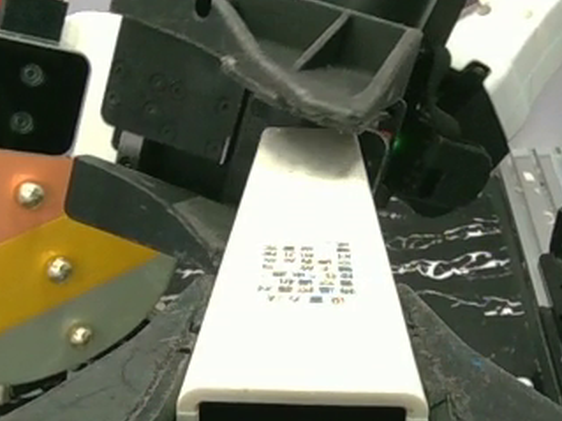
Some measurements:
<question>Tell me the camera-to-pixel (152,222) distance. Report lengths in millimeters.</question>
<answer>237</answer>
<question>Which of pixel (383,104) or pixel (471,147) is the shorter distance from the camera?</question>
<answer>pixel (383,104)</answer>
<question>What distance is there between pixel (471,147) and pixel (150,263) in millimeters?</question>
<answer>381</answer>
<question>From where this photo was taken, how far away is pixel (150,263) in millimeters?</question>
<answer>675</answer>
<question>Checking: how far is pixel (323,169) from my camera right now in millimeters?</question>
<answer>179</answer>
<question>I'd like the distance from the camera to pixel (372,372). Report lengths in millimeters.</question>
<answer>91</answer>
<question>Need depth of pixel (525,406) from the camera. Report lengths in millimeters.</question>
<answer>85</answer>
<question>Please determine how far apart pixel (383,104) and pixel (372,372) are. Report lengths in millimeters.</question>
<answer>108</answer>
